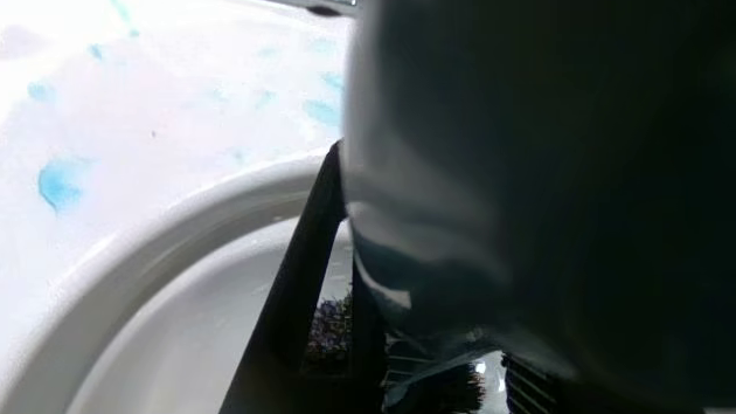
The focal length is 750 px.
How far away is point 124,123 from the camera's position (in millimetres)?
283

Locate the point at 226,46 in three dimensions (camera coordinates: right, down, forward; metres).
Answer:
(-0.054, -0.062, 0.284)

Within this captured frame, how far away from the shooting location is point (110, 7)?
288 mm

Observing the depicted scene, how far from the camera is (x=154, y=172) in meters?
0.280

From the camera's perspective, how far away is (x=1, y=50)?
11.33 inches

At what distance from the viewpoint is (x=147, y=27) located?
28.6 cm

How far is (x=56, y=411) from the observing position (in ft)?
1.012

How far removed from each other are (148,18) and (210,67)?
3.2 centimetres

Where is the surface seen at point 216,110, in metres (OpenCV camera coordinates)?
(-0.057, -0.037, 0.282)

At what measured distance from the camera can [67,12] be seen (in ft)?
0.946

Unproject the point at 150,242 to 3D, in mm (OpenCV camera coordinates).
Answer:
(-82, 13, 283)

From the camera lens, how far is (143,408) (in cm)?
35.4

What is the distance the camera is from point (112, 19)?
0.287 m
